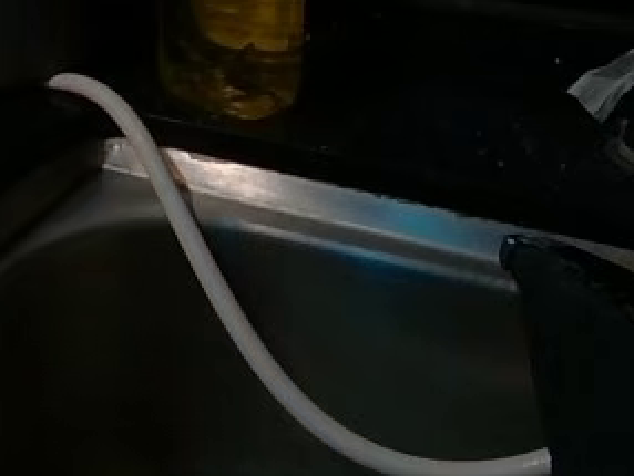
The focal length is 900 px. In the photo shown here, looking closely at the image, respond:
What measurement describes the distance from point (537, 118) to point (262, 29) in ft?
0.47

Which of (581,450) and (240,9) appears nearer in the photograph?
(581,450)

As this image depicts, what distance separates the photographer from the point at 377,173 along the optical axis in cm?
42.9

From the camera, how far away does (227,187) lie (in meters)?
0.44

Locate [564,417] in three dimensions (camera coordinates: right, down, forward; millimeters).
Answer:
(25, 18, 100)

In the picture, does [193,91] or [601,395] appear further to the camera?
[193,91]

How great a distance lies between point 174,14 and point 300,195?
0.397ft

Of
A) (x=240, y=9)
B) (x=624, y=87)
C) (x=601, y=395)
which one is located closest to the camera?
(x=601, y=395)

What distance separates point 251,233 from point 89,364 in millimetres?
102

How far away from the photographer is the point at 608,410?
93 millimetres

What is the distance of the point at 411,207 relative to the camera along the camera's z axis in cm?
42.3

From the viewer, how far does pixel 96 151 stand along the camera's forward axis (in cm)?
45.5

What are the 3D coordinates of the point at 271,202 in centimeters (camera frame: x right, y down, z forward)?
(-2.3, -1.8, 43.4)

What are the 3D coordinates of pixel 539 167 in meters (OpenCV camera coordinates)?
(0.100, -0.034, 0.431)

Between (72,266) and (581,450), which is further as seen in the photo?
(72,266)

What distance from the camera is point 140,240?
42.6cm

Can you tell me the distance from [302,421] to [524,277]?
31.9 centimetres

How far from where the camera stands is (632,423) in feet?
0.29

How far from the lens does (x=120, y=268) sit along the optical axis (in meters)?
0.42

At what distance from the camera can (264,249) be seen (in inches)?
16.91

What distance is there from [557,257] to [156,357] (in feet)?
1.20

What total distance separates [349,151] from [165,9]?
0.12m

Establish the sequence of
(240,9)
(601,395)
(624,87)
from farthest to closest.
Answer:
(240,9) → (624,87) → (601,395)
